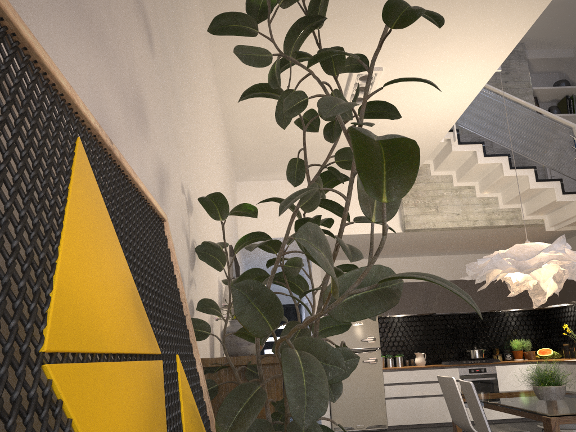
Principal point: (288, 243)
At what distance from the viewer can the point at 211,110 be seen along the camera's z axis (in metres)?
3.80

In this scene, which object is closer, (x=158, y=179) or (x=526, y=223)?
(x=158, y=179)

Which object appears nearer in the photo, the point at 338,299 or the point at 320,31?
the point at 338,299

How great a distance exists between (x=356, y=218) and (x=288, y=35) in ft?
3.08

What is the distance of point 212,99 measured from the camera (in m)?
3.88

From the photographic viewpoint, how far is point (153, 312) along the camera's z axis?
1030 mm

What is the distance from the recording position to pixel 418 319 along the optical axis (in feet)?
27.7

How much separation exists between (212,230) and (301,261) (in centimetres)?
167

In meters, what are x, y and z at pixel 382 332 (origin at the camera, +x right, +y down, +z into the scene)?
(1.58, 1.50, 8.37)

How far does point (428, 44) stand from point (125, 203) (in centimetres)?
365

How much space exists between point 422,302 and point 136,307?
7745 mm

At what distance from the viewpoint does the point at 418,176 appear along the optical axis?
22.4 ft

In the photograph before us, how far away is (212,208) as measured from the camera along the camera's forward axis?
2484 mm

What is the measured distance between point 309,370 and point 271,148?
4991mm

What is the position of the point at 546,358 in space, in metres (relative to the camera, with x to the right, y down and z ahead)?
(4.14, 1.83, 7.97)

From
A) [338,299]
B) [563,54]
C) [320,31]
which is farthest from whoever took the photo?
[563,54]

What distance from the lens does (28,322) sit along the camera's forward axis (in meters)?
0.46

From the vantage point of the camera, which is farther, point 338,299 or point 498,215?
point 498,215

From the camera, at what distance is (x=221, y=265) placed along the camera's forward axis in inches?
99.8

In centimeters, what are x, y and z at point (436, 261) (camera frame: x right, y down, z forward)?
(258, 32, 868)

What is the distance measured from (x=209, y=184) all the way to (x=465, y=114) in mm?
3954

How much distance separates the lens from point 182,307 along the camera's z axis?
1420 millimetres

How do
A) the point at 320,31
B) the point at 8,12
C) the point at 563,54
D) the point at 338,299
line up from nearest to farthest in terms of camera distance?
the point at 8,12, the point at 338,299, the point at 320,31, the point at 563,54
